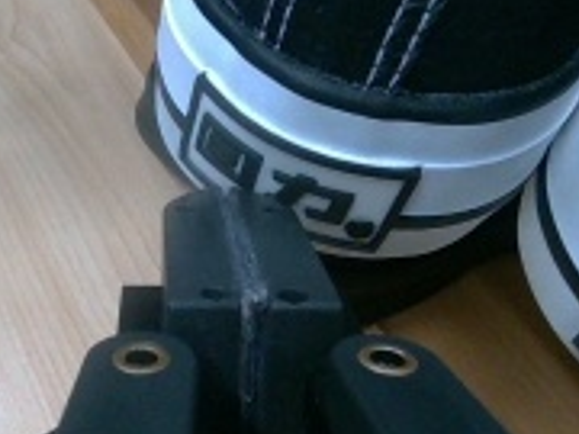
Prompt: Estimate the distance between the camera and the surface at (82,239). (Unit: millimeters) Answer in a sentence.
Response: It's 343 millimeters away.

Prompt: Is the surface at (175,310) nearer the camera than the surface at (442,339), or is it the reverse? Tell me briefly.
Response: Should be the surface at (175,310).

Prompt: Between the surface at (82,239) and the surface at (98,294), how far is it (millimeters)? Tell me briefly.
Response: Around 34 millimeters.

